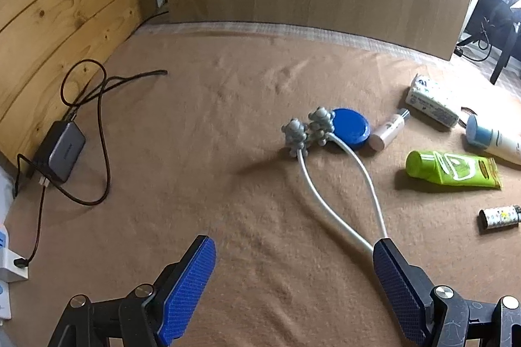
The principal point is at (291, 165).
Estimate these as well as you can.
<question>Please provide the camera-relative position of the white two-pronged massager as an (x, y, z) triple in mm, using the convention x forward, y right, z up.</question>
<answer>[221, 2, 32]</answer>
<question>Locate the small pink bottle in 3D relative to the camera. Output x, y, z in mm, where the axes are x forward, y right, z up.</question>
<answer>[260, 102, 39]</answer>
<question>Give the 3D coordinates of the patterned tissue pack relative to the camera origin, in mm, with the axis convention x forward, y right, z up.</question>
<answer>[291, 181, 90]</answer>
